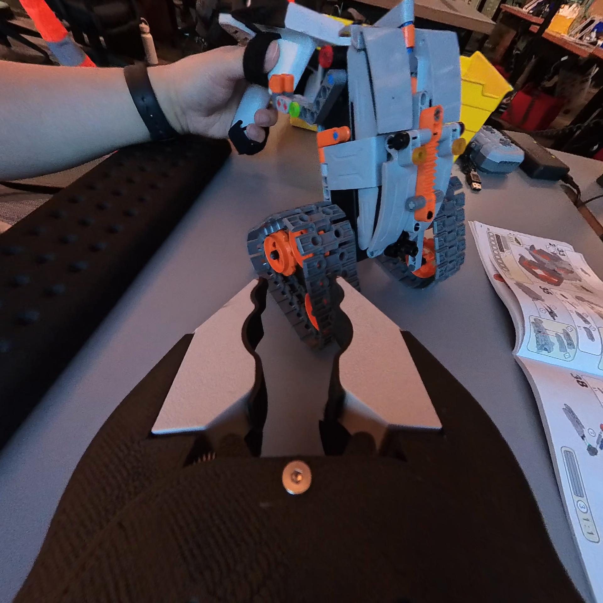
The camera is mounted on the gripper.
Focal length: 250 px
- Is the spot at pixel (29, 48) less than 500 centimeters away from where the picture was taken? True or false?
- true
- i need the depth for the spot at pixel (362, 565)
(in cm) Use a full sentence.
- Along the camera's viewing axis, the spot at pixel (362, 565) is 4.0 centimeters out.
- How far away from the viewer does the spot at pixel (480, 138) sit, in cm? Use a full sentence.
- The spot at pixel (480, 138) sits 40.0 centimeters from the camera.
